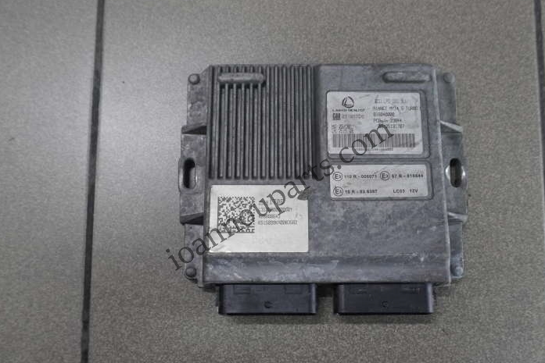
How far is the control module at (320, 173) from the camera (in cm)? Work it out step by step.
Opposite edges: (177, 182), (466, 182)
Actual size ≈ 20.0 cm
Size in pixels = 466 - 177 = 289 px
Focal length ≈ 570 px
Depth = focal length * actual size / size in pixels = 570 * 20.0 / 289 = 39.4 cm
